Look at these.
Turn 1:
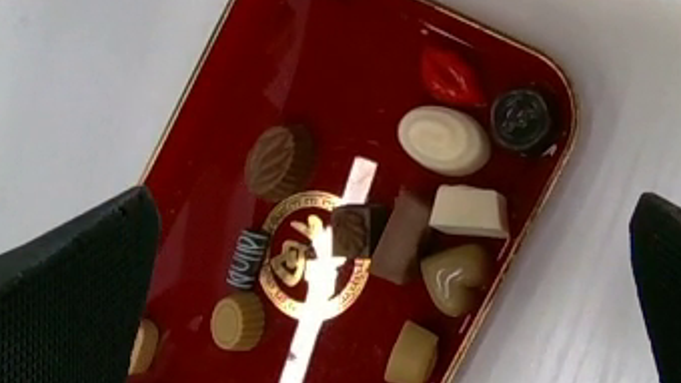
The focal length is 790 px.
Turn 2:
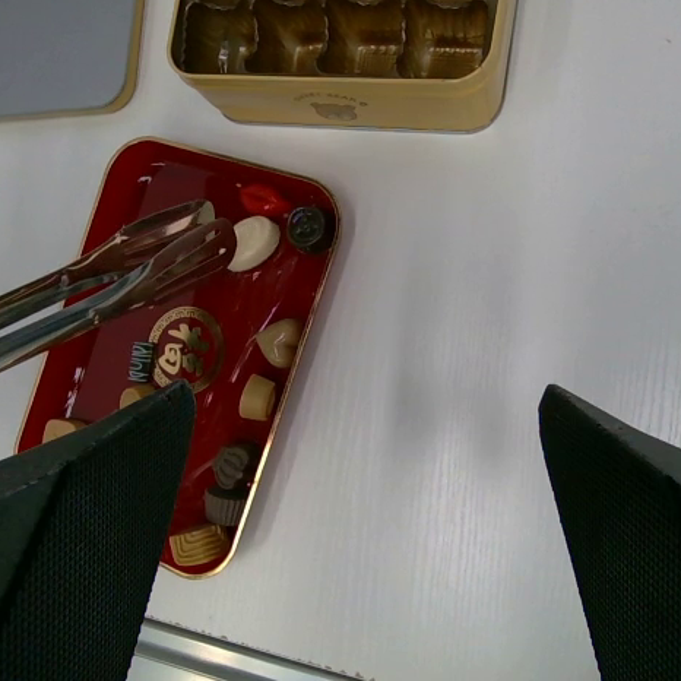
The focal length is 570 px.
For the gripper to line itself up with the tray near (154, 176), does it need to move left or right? left
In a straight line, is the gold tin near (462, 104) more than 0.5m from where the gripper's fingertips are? no
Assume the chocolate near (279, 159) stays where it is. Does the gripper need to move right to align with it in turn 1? no
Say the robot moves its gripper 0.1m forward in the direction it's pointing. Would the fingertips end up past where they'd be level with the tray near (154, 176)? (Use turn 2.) no
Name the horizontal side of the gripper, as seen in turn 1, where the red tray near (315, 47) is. left
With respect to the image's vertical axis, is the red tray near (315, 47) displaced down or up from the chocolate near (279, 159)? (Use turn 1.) up
